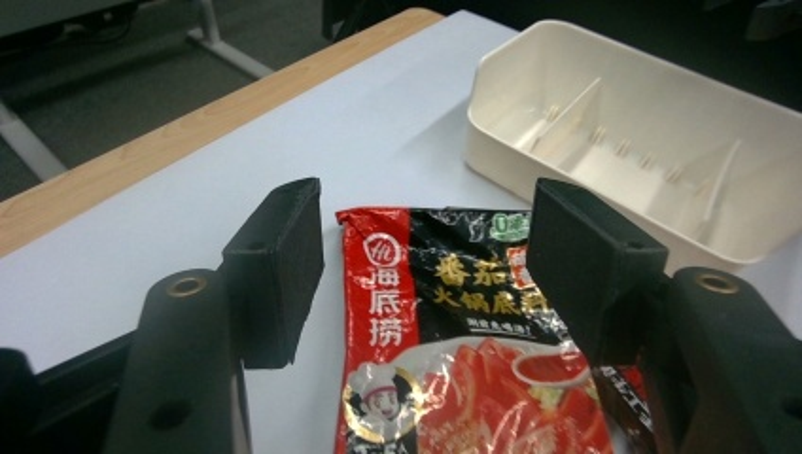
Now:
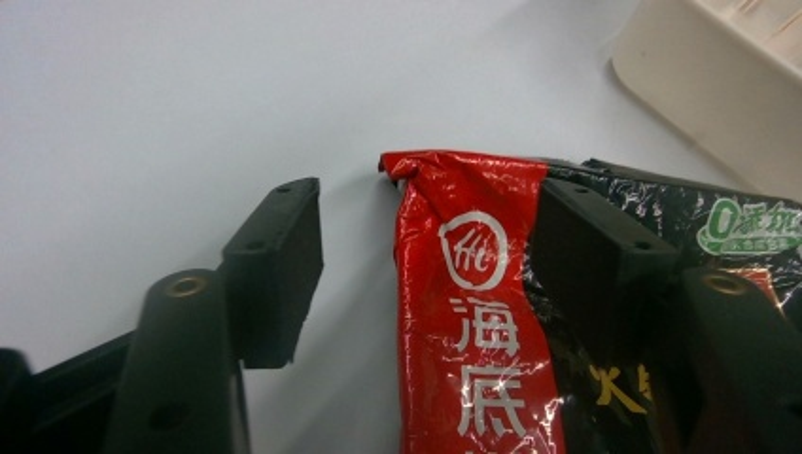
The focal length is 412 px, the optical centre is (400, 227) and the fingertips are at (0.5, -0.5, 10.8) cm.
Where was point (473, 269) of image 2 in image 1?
[382, 259]
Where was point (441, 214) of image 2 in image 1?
[363, 235]
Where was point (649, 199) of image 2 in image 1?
[462, 218]
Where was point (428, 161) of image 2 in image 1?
[353, 210]
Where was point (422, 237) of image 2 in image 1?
[355, 245]
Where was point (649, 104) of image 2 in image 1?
[487, 177]
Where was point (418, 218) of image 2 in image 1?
[352, 237]
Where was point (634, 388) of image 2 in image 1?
[458, 298]
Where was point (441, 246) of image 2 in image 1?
[364, 249]
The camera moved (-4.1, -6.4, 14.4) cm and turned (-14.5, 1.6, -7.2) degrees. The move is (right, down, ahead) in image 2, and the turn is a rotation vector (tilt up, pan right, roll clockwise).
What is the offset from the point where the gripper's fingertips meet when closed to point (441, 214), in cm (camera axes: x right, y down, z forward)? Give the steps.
In image 1: (363, 235)
Lens distortion: small
Without the rotation = (363, 235) rotated by (14.5, -1.6, 7.2) degrees = (356, 123)
Disparity in y = 123 - 214 = -91 px
Pixels from centre = 123 - 227 = -104 px
Depth = (focal length * move down - pixels from centre * move ahead) / disparity = (412 * (-6.4) - (-104) * 14.4) / (-91) = (-2636.8 - (-1497.6)) / (-91) = -1139.2 / (-91) = 12.5 cm
Right of the camera = (x - centre x) * depth / focal length = (441 - 400) * 12.5 / 412 = 1.2 cm
Down from the camera = (y - centre y) * depth / focal length = (214 - 227) * 12.5 / 412 = -0.4 cm
Offset = (right, down, depth) - fingertips = (1.2, -0.4, 12.5) - (0.5, -0.5, 10.8) = (0.7, 0.1, 1.7) cm
Would the fingertips close on that exact spot? no
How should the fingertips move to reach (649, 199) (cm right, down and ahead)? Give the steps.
In image 1: (462, 218)
Lens distortion: small
Without the rotation = (462, 218) rotated by (14.5, -1.6, 7.2) degrees = (460, 119)
Disparity in x = 460 - 649 = -189 px
Pixels from centre = 460 - 400 = 60 px
Depth = (focal length * move right - pixels from centre * move ahead) / disparity = (412 * (-4.1) - 60 * 14.4) / (-189) = (-1689.2 - 864) / (-189) = -2553.2 / (-189) = 13.5 cm
Right of the camera = (x - centre x) * depth / focal length = (649 - 400) * 13.5 / 412 = 8.2 cm
Down from the camera = (y - centre y) * depth / focal length = (199 - 227) * 13.5 / 412 = -0.9 cm
Offset = (right, down, depth) - fingertips = (8.2, -0.9, 13.5) - (0.5, -0.5, 10.8) = (7.7, -0.4, 2.7) cm
Would the fingertips close on that exact spot? no
